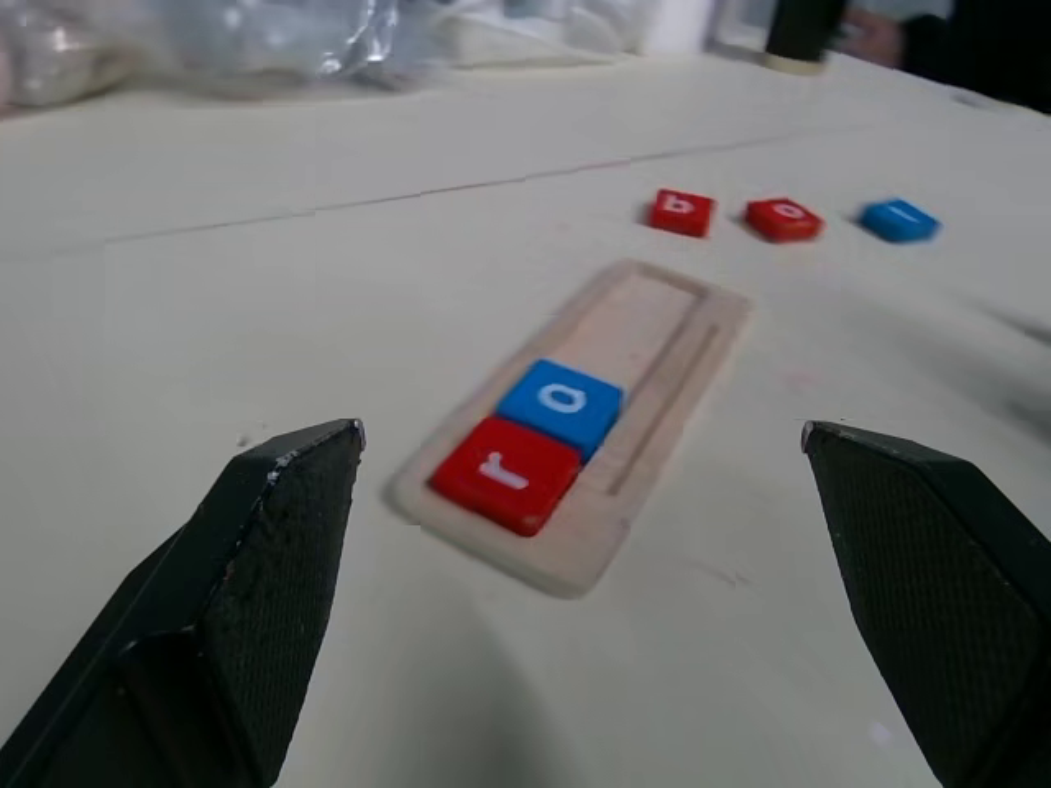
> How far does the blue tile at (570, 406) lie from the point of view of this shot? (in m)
0.199
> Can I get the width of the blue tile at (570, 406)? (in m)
0.032
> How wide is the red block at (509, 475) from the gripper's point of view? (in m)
0.031
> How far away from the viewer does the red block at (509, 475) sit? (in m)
0.175
